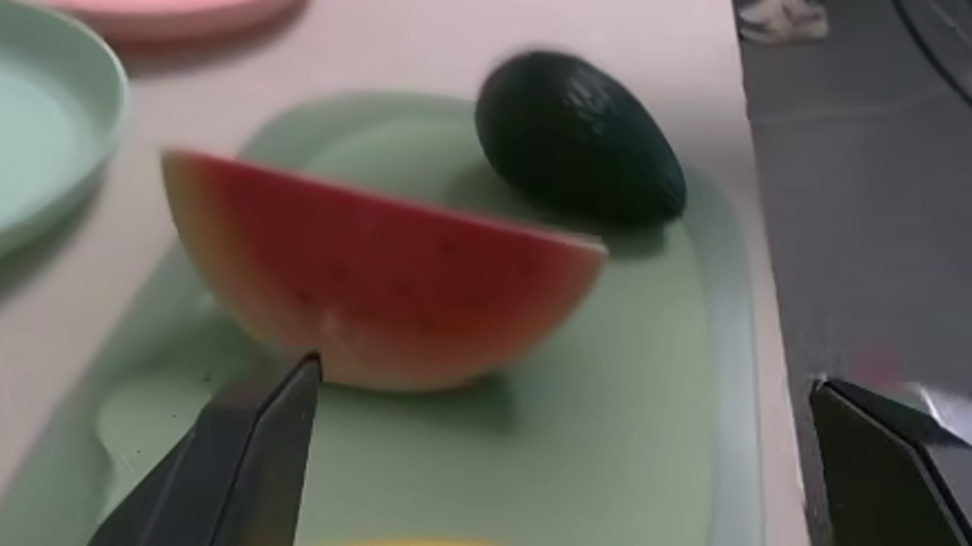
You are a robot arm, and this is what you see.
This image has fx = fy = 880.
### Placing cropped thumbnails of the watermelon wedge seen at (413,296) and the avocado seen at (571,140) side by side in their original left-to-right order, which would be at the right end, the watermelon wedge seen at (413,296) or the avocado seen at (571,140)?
the avocado

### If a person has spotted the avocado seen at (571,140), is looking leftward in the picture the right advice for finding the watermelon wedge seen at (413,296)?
yes

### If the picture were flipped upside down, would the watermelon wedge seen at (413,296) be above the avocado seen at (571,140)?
yes

